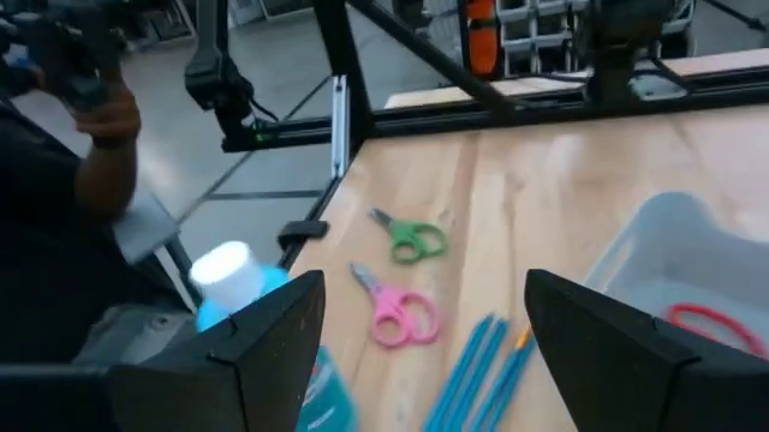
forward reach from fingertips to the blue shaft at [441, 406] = 4.2 in.
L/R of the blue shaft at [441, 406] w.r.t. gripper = Right.
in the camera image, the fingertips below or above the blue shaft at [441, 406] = Above.
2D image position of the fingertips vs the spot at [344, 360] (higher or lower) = Higher.
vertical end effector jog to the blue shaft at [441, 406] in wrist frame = Down: 6.1 in.
